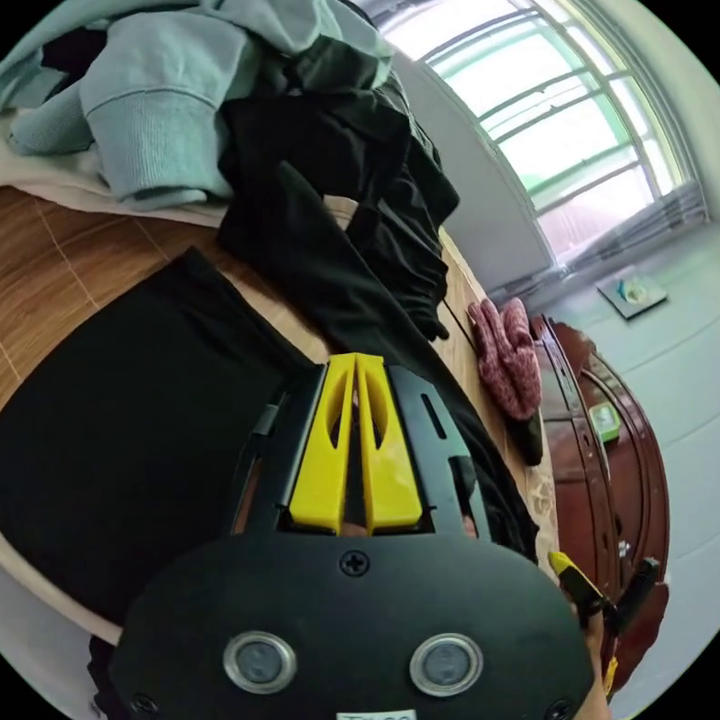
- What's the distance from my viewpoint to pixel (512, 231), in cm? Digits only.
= 189.5
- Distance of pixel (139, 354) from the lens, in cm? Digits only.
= 13.1
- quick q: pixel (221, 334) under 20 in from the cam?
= yes
